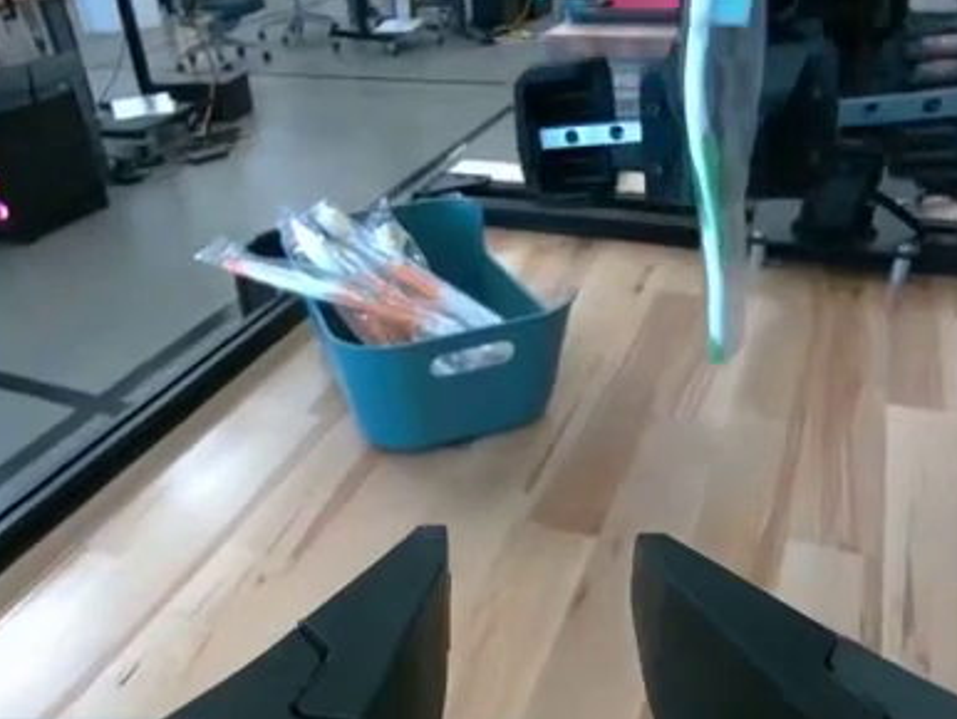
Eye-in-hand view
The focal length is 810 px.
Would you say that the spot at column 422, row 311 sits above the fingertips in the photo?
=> yes
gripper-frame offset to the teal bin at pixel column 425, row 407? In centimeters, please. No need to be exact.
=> left by 4 cm, down by 8 cm, forward by 33 cm
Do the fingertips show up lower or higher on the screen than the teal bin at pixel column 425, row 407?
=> lower
